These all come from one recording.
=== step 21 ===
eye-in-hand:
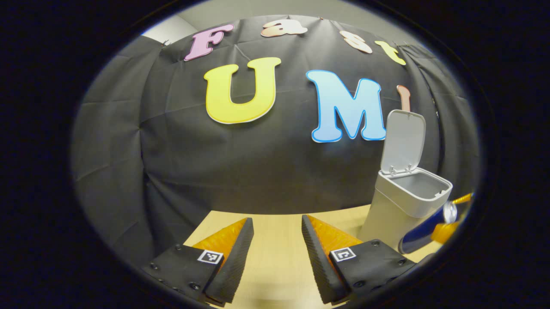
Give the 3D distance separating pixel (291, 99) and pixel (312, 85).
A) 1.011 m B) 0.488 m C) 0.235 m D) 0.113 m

D

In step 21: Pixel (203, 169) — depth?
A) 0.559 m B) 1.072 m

A

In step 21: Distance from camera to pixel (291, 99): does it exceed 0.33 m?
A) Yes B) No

A

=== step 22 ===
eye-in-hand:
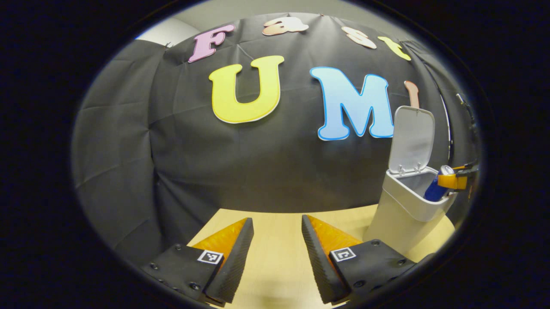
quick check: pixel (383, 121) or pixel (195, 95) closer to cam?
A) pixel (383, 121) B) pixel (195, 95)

A

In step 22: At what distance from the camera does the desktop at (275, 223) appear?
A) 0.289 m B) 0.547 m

B

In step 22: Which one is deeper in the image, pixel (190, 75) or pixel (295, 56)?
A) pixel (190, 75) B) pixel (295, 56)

A

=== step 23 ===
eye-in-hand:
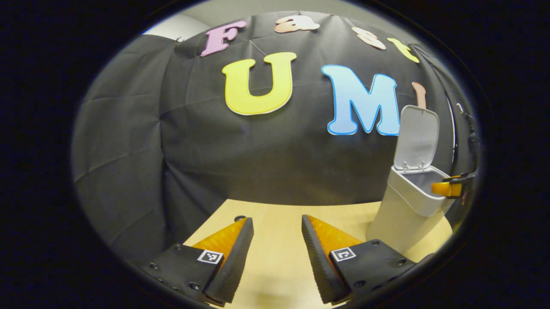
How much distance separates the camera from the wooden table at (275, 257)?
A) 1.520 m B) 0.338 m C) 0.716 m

B

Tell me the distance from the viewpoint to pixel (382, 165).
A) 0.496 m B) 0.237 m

A

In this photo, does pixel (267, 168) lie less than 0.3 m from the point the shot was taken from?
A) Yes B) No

B

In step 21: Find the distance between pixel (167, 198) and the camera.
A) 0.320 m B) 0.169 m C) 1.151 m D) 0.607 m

D

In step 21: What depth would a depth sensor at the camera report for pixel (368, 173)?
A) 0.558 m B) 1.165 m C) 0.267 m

A

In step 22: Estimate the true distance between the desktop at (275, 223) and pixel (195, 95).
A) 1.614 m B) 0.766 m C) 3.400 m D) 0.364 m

B

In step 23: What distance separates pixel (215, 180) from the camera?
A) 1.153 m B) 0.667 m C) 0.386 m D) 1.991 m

B

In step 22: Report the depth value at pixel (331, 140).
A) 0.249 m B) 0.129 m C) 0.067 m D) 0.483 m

D

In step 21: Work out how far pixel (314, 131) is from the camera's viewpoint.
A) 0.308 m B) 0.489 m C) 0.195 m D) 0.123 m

B

